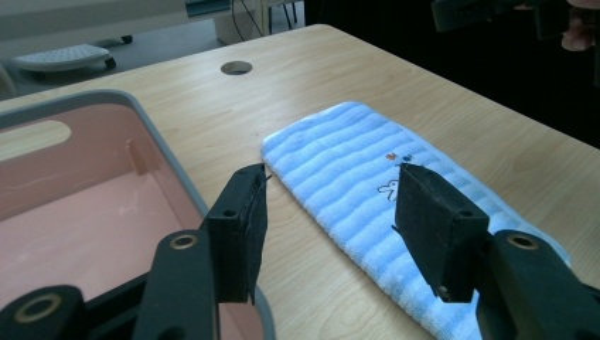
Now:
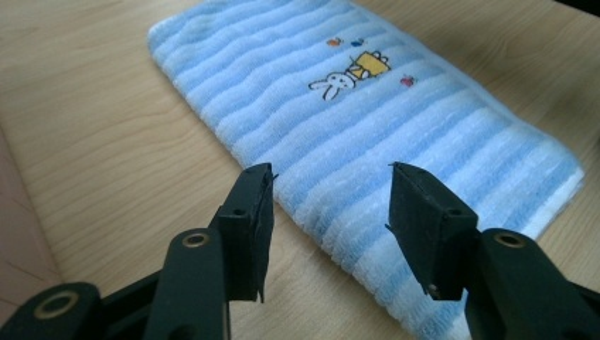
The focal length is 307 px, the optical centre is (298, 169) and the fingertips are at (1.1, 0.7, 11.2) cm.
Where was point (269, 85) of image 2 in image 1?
[351, 187]
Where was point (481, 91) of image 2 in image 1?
[496, 198]
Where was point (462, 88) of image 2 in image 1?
[483, 196]
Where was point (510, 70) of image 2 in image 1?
[517, 181]
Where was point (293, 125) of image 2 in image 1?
[372, 218]
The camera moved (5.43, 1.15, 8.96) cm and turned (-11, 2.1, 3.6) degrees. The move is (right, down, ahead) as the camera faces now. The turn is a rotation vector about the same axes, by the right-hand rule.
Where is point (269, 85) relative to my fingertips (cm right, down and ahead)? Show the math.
In image 1: (351, 187)
Lens distortion: small
Without the rotation = (351, 187) rotated by (11, -2.1, -3.6) degrees = (339, 125)
Shift in x = 339 − 269 = 70 px
Pixels from centre = 339 − 298 = 41 px
Depth = (focal length × move right − pixels from centre × move ahead) / shift = (307 × 5.43 − 41 × 8.96) / 70 = (1667.01 − 367.36) / 70 = 1299.65 / 70 = 18.6 cm
Right of the camera = (x − centre x) × depth / focal length = (269 − 298) × 18.6 / 307 = -1.8 cm
Down from the camera = (y − centre y) × depth / focal length = (85 − 169) × 18.6 / 307 = -5.1 cm
Offset = (right, down, depth) − fingertips = (-1.8, -5.1, 18.6) − (1.1, 0.7, 11.2) = (-2.9, -5.8, 7.4) cm
Would the fingertips close on that exact spot? no
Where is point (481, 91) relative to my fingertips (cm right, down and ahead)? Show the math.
In image 1: (496, 198)
Lens distortion: small
Without the rotation = (496, 198) rotated by (11, -2.1, -3.6) degrees = (481, 127)
Shift in y = 127 − 91 = 36 px
Pixels from centre = 127 − 169 = -42 px
Depth = (focal length × move down − pixels from centre × move ahead) / shift = (307 × 1.15 − (-42) × 8.96) / 36 = (353.05 − (-376.32)) / 36 = 729.37 / 36 = 20.3 cm
Right of the camera ≈ 12.3 cm
Down from the camera ≈ -5.2 cm
Offset = (right, down, depth) − fingertips = (12.3, -5.2, 20.3) − (1.1, 0.7, 11.2) = (11.2, -5.9, 9.1) cm
Would the fingertips close on that exact spot? no
